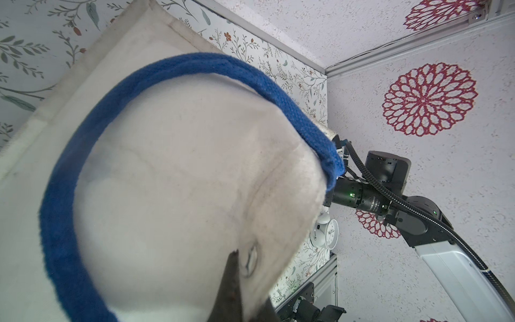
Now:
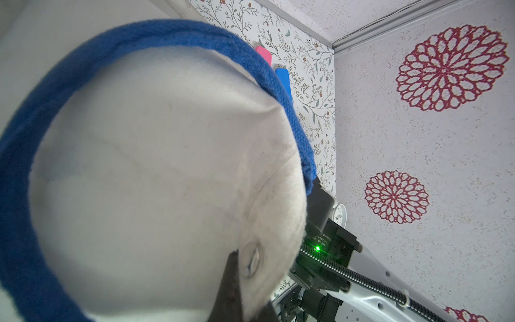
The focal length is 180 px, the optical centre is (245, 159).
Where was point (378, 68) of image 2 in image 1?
[366, 94]
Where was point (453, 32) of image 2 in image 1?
[430, 68]
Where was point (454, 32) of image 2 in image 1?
[431, 68]
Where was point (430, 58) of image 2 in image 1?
[411, 89]
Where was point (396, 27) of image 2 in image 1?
[382, 59]
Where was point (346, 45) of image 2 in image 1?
[337, 71]
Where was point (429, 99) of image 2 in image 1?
[411, 125]
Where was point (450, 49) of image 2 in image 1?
[428, 82]
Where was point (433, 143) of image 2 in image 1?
[415, 165]
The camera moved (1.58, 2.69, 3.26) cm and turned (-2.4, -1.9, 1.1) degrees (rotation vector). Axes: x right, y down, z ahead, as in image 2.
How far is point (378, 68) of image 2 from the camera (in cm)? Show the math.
Match in image 1: (366, 94)
Lens distortion: small, but non-square pixels can throw off triangulation
Depth ≈ 62.7 cm
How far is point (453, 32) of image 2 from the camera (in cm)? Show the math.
Match in image 1: (430, 68)
Lens distortion: small, but non-square pixels can throw off triangulation
Depth ≈ 48.4 cm
